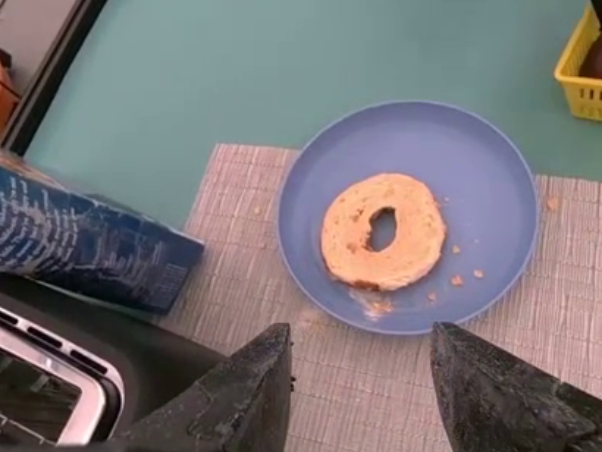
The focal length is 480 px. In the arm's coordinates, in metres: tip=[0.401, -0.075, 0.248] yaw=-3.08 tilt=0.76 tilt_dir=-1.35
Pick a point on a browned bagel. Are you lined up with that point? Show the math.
Browned bagel: at (385, 270)
Where the gripper would land if it went straight down: (397, 426)
Error right in the picture ≈ -0.002 m
Error up in the picture ≈ 0.106 m
Picture right, in the arm's axes = (cos(yaw), sin(yaw)) = (cos(-3.08), sin(-3.08)) = (-0.998, -0.062)
Picture up, in the arm's axes = (-sin(yaw), cos(yaw)) = (0.062, -0.998)
Move = error right * picture right + error up * picture up = -0.002 * (-0.998, -0.062) + 0.106 * (0.062, -0.998) = (0.009, -0.106) m
Goal = tip + move = (0.401, -0.075) + (0.009, -0.106) = (0.410, -0.181) m
Length of the move = sqrt(0.009^2 + (-0.106)^2) = 0.106 m
Lined up (within 0.02 m)? 0.106 >= 0.02, so no
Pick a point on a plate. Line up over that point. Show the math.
Plate: at (430, 141)
Where the gripper would land if it went straight down: (397, 426)
Error right in the picture ≈ 0.041 m
Error up in the picture ≈ 0.221 m
Picture right, in the arm's axes = (cos(yaw), sin(yaw)) = (cos(-3.08), sin(-3.08)) = (-0.998, -0.062)
Picture up, in the arm's axes = (-sin(yaw), cos(yaw)) = (0.062, -0.998)
Move = error right * picture right + error up * picture up = 0.041 * (-0.998, -0.062) + 0.221 * (0.062, -0.998) = (-0.027, -0.223) m
Goal = tip + move = (0.401, -0.075) + (-0.027, -0.223) = (0.374, -0.298) m
Length of the move = sqrt((-0.027)^2 + (-0.223)^2) = 0.225 m
Already lined up (within 0.02 m)? 0.225 >= 0.02, so no
